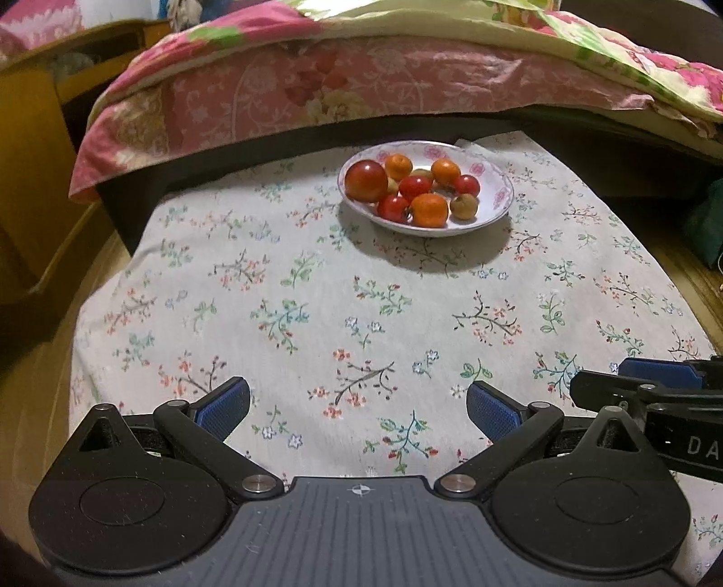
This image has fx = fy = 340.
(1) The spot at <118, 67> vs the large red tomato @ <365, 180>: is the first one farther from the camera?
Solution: yep
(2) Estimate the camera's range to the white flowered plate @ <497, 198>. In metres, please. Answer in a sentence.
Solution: Measured from the camera, the white flowered plate @ <497, 198> is 0.319 metres away.
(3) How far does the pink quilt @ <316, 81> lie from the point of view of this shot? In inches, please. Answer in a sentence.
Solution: The range from the camera to the pink quilt @ <316, 81> is 13.9 inches.
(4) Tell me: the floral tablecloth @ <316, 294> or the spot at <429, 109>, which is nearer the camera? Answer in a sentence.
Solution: In the comparison between the floral tablecloth @ <316, 294> and the spot at <429, 109>, the closer to the camera is the floral tablecloth @ <316, 294>.
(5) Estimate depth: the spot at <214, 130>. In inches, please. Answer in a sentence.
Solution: The spot at <214, 130> is at a depth of 14.3 inches.
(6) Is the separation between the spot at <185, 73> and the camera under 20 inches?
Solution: yep
